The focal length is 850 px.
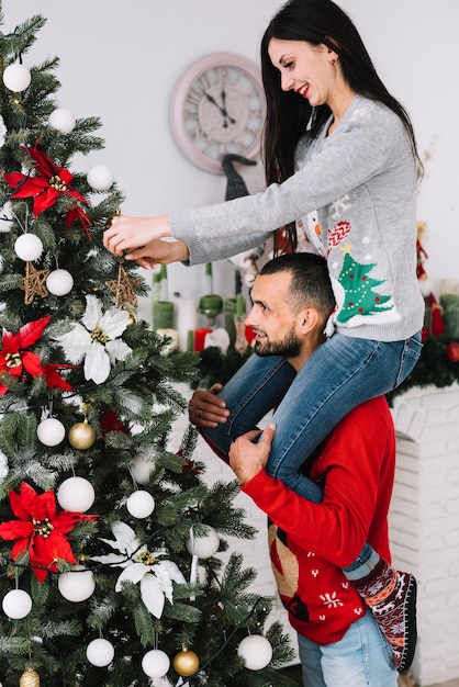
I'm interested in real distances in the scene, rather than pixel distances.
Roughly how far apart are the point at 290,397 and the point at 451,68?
2.35m

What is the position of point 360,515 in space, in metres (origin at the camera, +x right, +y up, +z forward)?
(0.27, -0.35, 1.76)

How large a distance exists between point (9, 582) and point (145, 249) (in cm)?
66

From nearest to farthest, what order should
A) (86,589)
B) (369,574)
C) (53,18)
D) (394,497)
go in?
1. (86,589)
2. (369,574)
3. (53,18)
4. (394,497)

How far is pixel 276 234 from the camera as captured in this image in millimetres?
2154

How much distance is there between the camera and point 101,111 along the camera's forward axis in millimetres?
2938

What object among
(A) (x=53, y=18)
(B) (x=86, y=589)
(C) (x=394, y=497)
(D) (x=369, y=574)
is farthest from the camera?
(C) (x=394, y=497)

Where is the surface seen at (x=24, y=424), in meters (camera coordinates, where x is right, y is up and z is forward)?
(-0.35, -0.14, 1.47)

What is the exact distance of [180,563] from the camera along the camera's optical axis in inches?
65.2

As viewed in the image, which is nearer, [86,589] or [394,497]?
[86,589]

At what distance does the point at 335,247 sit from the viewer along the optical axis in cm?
184

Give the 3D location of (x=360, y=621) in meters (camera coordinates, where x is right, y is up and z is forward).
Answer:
(0.29, -0.62, 1.89)

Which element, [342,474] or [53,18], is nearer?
[342,474]

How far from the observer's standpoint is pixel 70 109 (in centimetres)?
288

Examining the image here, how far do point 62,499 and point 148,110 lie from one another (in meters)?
1.88

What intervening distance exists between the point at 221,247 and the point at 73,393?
550mm

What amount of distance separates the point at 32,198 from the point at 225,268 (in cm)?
175

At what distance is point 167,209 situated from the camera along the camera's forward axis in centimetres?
310

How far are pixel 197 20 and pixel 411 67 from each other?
97 cm

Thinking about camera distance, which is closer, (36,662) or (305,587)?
(36,662)

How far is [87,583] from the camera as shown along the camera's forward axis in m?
1.52

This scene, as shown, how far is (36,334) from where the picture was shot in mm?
1499

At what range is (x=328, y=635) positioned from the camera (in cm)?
190
